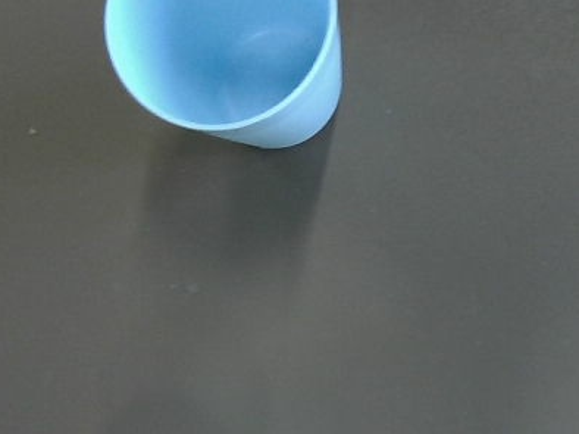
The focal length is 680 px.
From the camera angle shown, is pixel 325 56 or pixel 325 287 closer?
pixel 325 56

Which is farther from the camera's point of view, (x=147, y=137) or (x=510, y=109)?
(x=147, y=137)

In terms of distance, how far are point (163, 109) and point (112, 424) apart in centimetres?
15.0

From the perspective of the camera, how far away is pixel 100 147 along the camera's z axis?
32.3 centimetres

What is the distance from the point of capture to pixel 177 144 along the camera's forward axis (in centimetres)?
31.6

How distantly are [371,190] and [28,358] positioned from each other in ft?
0.575

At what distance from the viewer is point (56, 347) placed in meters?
0.318

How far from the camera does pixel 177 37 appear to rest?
0.884 ft

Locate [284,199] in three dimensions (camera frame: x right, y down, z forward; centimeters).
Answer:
(-0.2, -0.8, 30.3)

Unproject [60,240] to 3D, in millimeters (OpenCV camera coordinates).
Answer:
(-105, 11, 323)

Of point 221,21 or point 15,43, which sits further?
point 15,43

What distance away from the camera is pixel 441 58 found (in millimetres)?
295

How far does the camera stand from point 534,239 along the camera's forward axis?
279 millimetres

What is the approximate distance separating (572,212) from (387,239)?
7.8cm

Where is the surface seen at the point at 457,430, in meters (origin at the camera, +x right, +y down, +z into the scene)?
(0.071, 0.090, 0.278)

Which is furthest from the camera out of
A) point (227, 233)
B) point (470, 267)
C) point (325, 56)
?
point (227, 233)

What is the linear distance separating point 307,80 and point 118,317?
15.2 cm

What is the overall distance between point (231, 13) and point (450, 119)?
0.102 metres

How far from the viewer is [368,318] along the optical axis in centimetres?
29.1

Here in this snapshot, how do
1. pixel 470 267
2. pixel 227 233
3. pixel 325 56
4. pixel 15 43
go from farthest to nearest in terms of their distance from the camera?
pixel 15 43 → pixel 227 233 → pixel 470 267 → pixel 325 56

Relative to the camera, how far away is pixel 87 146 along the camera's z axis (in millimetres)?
325

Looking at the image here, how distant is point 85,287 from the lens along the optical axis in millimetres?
318
